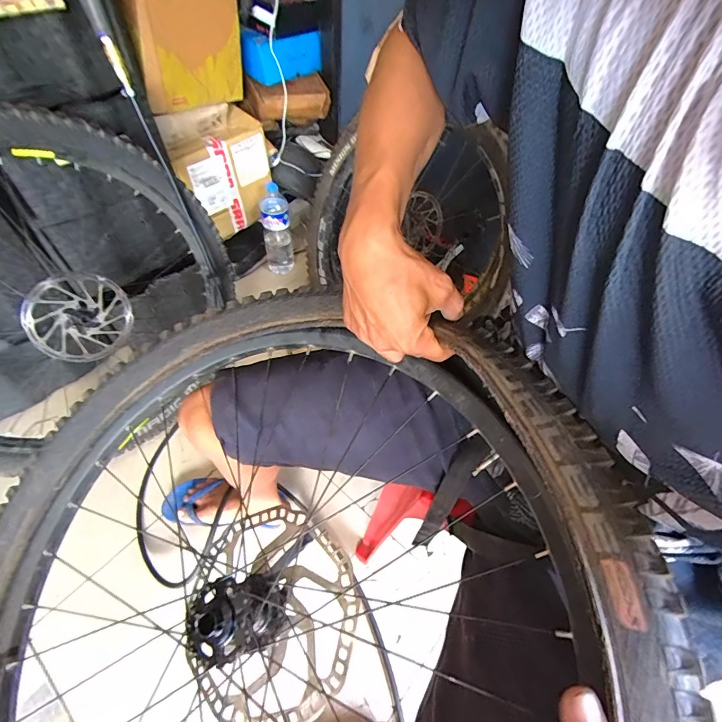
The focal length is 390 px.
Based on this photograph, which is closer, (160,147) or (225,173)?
(160,147)

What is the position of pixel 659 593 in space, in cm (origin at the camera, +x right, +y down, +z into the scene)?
(19.1, 14.9, 25.0)

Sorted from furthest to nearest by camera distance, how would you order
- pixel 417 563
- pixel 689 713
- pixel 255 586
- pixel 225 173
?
pixel 225 173
pixel 417 563
pixel 255 586
pixel 689 713

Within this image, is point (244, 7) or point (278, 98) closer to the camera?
point (244, 7)

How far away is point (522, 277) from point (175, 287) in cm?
98.9

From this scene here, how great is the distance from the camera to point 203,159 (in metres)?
1.01

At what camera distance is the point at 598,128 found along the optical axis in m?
0.20

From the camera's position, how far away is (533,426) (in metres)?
0.30

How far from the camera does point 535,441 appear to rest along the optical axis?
299 millimetres

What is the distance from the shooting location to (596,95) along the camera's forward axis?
0.19 m

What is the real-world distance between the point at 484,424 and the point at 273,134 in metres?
1.21

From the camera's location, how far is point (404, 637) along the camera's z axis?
0.76 m

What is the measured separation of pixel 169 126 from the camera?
3.067 ft

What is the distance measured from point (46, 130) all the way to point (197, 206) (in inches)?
11.01

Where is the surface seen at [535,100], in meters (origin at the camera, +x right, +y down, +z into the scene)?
(0.103, -0.154, 0.231)

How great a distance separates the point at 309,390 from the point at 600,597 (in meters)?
0.32

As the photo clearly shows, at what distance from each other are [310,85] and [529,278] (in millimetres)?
1153

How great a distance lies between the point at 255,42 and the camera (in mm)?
1016

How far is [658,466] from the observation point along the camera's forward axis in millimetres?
254

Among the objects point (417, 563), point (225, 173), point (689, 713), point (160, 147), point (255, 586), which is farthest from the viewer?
point (225, 173)

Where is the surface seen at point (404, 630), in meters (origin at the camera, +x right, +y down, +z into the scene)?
(0.085, 0.532, 0.771)

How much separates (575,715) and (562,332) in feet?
0.74
